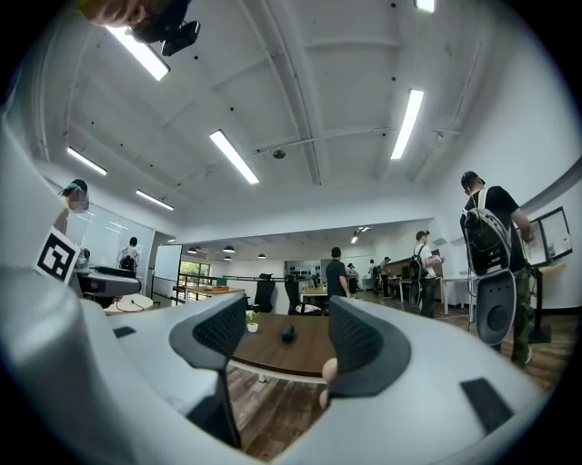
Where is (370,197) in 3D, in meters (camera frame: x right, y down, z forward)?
(1.958, -0.742, 2.950)

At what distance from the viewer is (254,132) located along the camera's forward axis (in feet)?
7.391

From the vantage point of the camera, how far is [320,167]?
9.550ft

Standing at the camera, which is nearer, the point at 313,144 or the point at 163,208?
the point at 313,144

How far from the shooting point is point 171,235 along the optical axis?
14.036 ft

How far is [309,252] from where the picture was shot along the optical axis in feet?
17.827

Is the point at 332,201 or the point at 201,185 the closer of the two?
the point at 332,201

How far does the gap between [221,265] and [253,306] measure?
4.386 m

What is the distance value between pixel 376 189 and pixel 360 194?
0.431 m

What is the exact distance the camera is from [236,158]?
192.2 centimetres

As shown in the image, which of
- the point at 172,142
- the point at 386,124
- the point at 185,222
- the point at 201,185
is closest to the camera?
the point at 386,124

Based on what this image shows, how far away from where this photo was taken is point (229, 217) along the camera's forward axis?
407.4 centimetres

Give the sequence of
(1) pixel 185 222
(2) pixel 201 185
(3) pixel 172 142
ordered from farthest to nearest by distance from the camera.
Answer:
(1) pixel 185 222
(2) pixel 201 185
(3) pixel 172 142

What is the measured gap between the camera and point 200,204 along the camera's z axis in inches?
188.38

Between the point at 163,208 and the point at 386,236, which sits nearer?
the point at 163,208

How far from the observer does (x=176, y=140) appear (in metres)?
2.178

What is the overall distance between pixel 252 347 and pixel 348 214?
3.048m

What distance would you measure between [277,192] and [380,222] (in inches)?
107.19

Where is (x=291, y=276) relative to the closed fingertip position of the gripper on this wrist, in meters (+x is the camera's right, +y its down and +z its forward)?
(0.066, 0.945, 2.640)

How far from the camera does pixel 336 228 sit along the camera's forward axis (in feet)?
9.873

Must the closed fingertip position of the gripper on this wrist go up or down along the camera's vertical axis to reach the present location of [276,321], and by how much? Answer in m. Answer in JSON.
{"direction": "down", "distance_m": 0.699}

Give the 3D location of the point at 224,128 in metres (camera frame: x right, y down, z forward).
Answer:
(-1.230, -1.916, 2.134)

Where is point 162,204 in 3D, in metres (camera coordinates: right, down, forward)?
(-3.702, -0.697, 3.147)

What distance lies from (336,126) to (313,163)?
90.7cm

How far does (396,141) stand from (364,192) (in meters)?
1.599

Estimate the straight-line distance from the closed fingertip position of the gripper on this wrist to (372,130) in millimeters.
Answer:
2446

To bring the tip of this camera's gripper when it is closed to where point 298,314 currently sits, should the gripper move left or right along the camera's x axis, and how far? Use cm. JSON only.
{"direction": "right", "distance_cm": 18.6}
